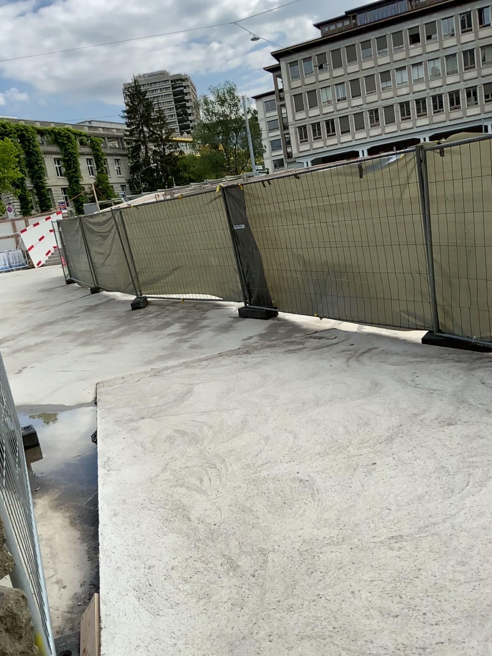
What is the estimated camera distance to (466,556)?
212cm

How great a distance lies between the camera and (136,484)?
10.8 ft

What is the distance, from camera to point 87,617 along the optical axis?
2229 millimetres

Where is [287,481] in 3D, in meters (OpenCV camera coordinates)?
(0.22, 0.86, 3.00)

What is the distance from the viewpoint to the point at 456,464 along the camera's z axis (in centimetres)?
288

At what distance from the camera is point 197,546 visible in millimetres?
2490

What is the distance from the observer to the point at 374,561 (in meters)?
2.18

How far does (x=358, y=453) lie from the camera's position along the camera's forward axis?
3.20 metres

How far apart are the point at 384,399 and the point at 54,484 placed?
247 cm

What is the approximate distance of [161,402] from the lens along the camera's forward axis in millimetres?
4996

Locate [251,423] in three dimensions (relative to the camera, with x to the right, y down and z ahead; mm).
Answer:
(31, 715, 4027)

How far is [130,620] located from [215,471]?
4.19 ft

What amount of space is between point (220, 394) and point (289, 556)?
2.63 meters

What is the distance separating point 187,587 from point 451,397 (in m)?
2.40

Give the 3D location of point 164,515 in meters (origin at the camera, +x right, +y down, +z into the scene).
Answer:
(-0.43, 0.98, 2.84)

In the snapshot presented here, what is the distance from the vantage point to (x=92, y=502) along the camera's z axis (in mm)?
3613

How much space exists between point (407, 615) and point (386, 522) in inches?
23.1
